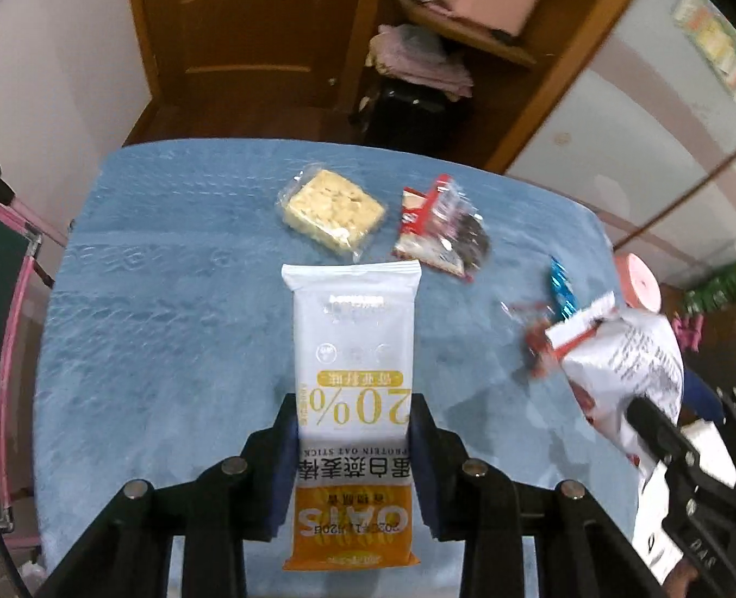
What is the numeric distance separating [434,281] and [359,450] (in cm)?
22.0

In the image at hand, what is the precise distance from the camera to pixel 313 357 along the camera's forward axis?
0.108 m

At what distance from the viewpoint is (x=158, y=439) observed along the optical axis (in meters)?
0.204

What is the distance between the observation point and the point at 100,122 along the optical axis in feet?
2.481

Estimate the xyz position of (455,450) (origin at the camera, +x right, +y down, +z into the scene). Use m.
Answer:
(0.025, 0.042, 0.084)

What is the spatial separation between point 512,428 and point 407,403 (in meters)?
0.217

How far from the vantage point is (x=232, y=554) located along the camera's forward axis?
46mm

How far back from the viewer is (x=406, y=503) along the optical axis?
100mm

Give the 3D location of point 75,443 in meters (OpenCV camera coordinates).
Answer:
(-0.244, 0.118, 0.179)

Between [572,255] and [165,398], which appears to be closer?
[165,398]

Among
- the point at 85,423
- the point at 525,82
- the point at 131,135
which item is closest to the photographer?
the point at 85,423

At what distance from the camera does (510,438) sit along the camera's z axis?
265 mm

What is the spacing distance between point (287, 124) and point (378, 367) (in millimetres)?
1393

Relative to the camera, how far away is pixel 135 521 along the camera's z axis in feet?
0.156

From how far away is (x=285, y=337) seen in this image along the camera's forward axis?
0.256 metres

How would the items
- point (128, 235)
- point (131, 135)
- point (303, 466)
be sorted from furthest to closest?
point (131, 135), point (128, 235), point (303, 466)

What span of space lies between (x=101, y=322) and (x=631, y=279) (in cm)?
140.1

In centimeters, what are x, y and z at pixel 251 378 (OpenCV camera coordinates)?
(-8.8, 6.0, 23.8)

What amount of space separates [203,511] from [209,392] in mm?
193

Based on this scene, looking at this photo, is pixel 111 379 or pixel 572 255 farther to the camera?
pixel 572 255

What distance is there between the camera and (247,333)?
25.0 cm

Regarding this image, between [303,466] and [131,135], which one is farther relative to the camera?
[131,135]

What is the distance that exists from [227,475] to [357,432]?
0.047m
